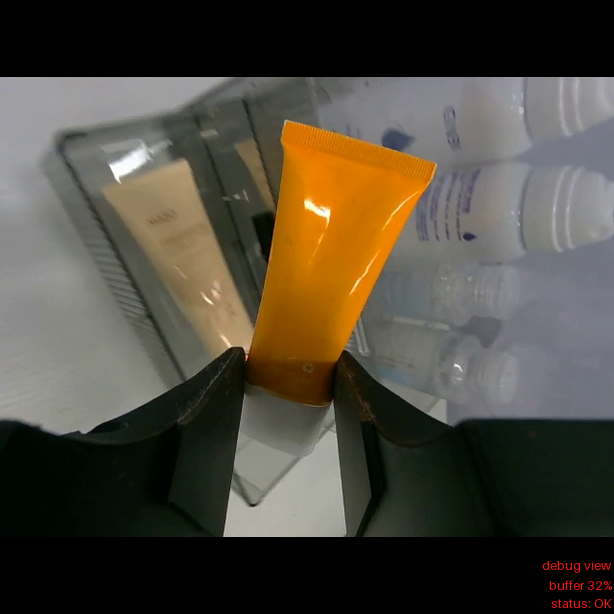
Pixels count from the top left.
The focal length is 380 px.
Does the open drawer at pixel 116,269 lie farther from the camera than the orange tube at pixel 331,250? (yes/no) Yes
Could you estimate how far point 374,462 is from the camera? 2.6 inches
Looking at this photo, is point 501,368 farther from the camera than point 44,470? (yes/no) Yes
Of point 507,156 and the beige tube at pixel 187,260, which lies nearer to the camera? Point 507,156
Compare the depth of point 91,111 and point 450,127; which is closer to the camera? Point 450,127
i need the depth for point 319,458 17.8 inches
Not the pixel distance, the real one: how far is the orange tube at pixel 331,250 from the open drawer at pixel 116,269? 4.9 inches
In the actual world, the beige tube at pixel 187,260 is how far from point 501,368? 7.3 inches
